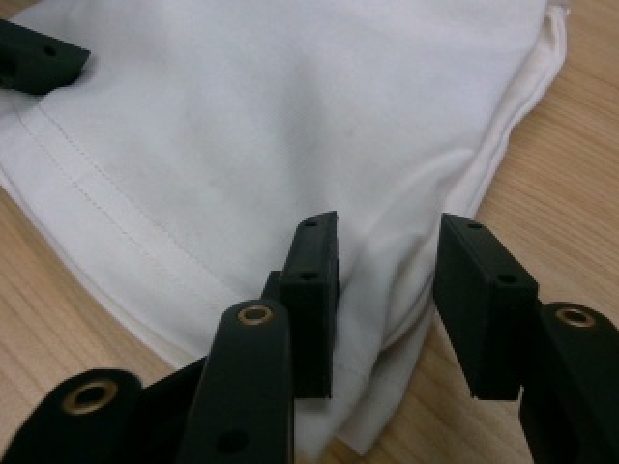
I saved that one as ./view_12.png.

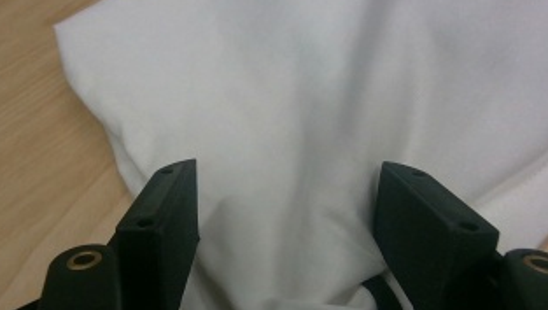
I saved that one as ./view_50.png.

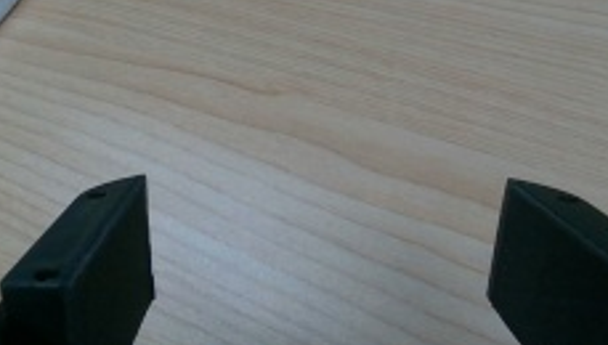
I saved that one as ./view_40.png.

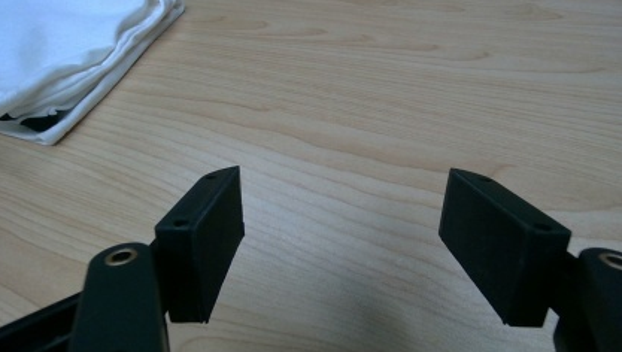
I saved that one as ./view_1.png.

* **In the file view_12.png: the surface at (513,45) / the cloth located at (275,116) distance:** 8.9 centimeters
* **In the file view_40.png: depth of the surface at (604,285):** 7.6 centimeters
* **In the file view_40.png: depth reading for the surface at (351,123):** 18.5 centimeters
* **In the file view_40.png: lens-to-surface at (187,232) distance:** 15.9 centimeters
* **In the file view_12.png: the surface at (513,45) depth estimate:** 13.7 centimeters
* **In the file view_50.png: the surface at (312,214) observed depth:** 9.6 centimeters
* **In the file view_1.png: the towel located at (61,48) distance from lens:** 22.5 centimeters
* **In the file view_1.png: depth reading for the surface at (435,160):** 16.5 centimeters
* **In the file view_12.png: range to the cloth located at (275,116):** 11.0 centimeters
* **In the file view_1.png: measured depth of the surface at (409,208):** 15.0 centimeters
